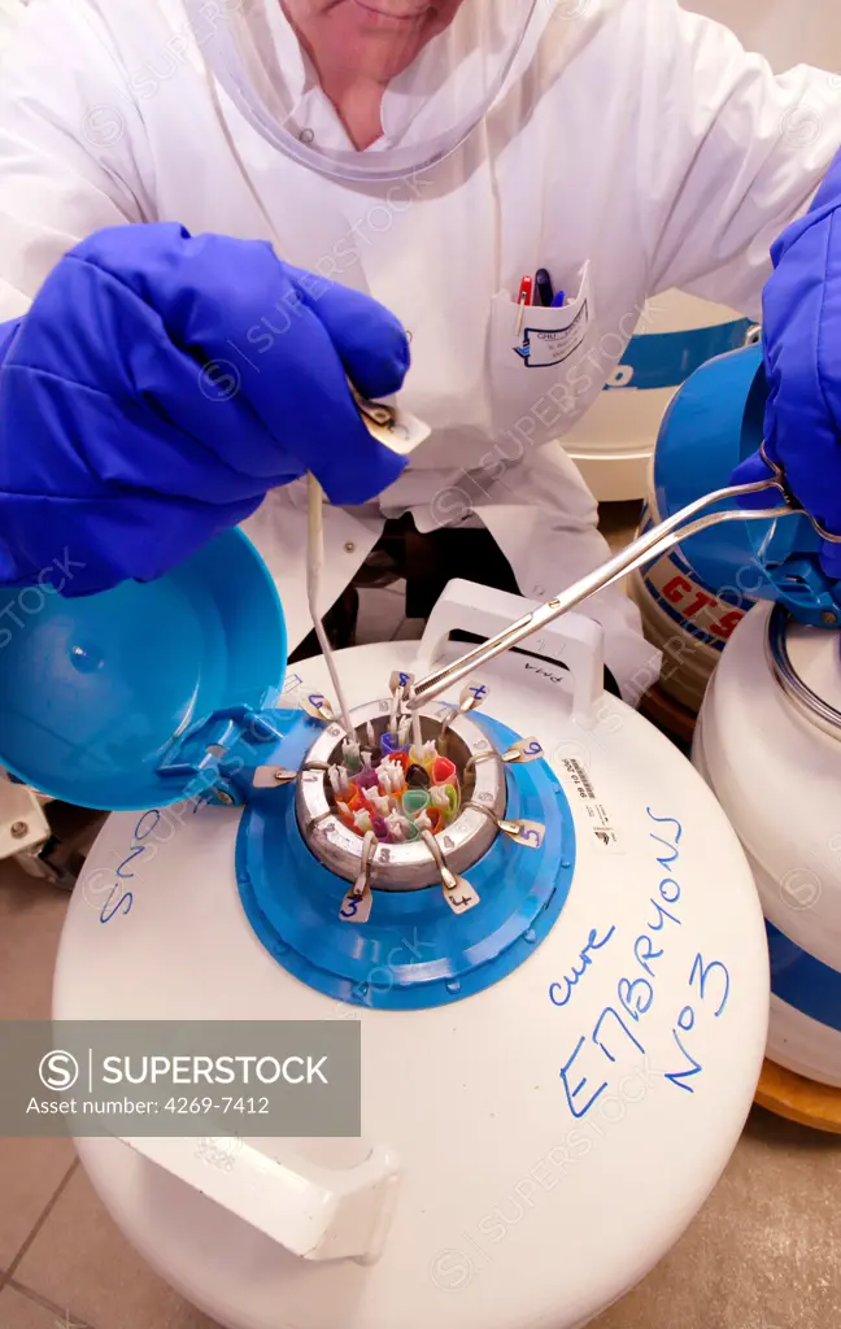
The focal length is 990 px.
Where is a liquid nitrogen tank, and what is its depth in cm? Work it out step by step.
Location: (767, 719)
Edge pixels: (719, 364), (836, 1128)
Size in the image = √((836 - 719)² + (1128 - 364)²) = 773 px
Physical size ≈ 53.8 cm
Depth = focal length · physical size / size in the image = 990 · 53.8 / 773 = 68.9 cm
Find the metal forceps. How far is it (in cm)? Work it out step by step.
Location: (615, 573)
Edge pixels: (404, 701), (787, 482)
Size in the image = √((787 - 404)² + (701 - 482)²) = 441 px
Physical size ≈ 25.1 cm
Depth = focal length · physical size / size in the image = 990 · 25.1 / 441 = 56.3 cm
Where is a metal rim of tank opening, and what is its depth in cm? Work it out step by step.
Location: (412, 853)
Edge pixels: (297, 824), (505, 789)
Size in the image = √((505 - 297)² + (824 - 789)²) = 211 px
Physical size ≈ 11.6 cm
Depth = focal length · physical size / size in the image = 990 · 11.6 / 211 = 54.4 cm
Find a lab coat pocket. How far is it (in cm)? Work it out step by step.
Location: (544, 358)
Edge pixels: (541, 440), (585, 264)
Size in the image = √((585 - 541)² + (440 - 264)²) = 181 px
Physical size ≈ 14.0 cm
Depth = focal length · physical size / size in the image = 990 · 14.0 / 181 = 76.6 cm
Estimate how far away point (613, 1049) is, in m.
0.52
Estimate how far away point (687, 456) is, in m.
0.84
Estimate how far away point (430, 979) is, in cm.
52.3
